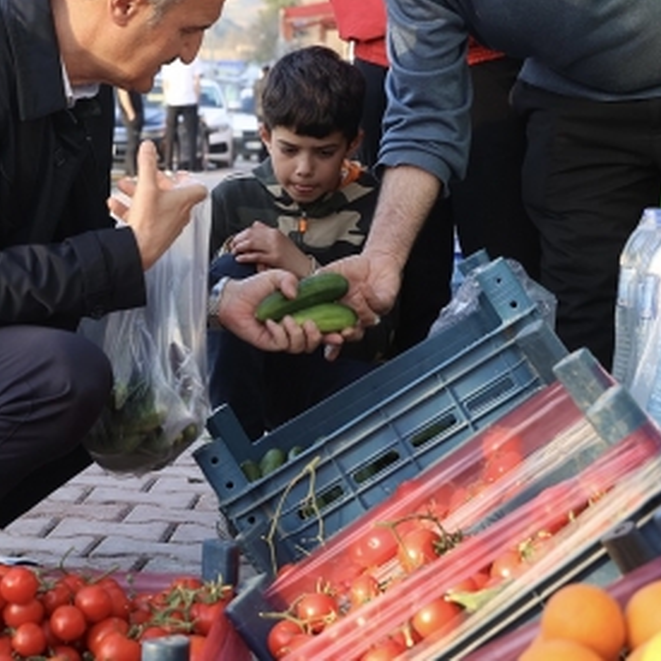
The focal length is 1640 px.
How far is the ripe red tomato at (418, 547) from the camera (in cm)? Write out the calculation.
Edges: (397, 558), (437, 536)
Physical size: about 7.6 cm
Size in the image = sqrt((437 - 397)^2 + (558 - 536)^2) = 46 px
Distance = focal length * physical size / size in the image = 1640 * 7.6 / 46 = 271.0 cm
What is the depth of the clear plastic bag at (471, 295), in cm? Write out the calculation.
Edges: (428, 332), (554, 324)
Physical size: about 29.5 cm
Size in the image = sqrt((554 - 428)^2 + (332 - 324)^2) = 126 px
Distance = focal length * physical size / size in the image = 1640 * 29.5 / 126 = 384.0 cm
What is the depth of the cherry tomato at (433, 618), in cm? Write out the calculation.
Edges: (415, 631), (457, 604)
Physical size: about 7.3 cm
Size in the image = sqrt((457 - 415)^2 + (631 - 604)^2) = 50 px
Distance = focal length * physical size / size in the image = 1640 * 7.3 / 50 = 239.4 cm
